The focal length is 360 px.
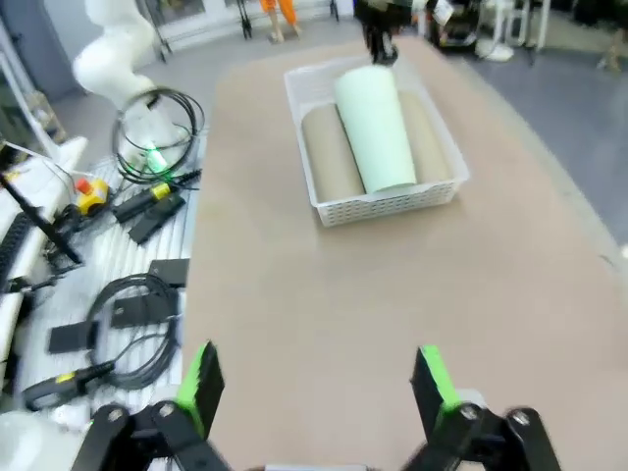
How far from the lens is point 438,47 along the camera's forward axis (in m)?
2.575

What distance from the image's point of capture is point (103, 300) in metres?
0.632

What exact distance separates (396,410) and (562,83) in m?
3.136

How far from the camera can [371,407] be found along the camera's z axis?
0.349m

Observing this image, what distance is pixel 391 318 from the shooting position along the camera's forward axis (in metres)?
0.407

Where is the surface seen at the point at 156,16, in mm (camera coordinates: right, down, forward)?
(-1842, -2672, 3203)

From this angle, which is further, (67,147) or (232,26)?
(232,26)

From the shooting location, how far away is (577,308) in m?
0.367

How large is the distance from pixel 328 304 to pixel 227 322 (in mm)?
130

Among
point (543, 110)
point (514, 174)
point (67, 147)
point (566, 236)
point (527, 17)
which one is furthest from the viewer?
point (527, 17)

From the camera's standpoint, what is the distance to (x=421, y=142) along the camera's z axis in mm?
461

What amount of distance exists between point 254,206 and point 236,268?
116mm

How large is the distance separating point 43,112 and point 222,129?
319.4 cm

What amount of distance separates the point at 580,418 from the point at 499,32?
10.776 feet

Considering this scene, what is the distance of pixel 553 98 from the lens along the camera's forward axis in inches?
83.15

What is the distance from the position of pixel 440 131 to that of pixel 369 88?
133 mm

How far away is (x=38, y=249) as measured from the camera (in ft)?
2.423

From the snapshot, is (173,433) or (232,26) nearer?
(173,433)

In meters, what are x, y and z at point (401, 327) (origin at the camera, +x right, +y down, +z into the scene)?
(0.100, 0.093, 0.399)

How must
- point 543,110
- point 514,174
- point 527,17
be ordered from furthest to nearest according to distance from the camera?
1. point 527,17
2. point 543,110
3. point 514,174

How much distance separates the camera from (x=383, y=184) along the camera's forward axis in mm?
416

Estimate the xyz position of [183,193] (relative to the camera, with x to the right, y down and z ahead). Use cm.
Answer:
(-31.8, -12.9, 81.4)
